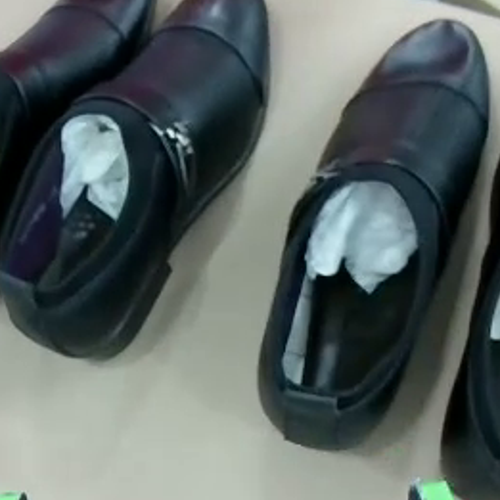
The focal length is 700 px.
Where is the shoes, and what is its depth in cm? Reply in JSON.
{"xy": [142, 158], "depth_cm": 34.4}
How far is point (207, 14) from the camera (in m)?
0.41
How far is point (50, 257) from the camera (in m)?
0.35
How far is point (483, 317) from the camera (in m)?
0.29
